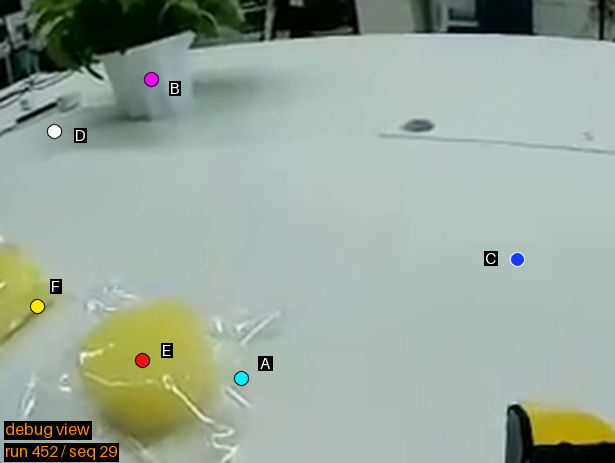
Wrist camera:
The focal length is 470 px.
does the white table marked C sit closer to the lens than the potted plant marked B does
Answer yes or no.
yes
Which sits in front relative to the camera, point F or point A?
point A
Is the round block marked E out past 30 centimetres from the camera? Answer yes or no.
no
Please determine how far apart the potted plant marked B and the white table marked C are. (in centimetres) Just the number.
61.1
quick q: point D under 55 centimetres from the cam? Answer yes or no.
no
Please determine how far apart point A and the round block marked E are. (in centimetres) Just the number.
6.2
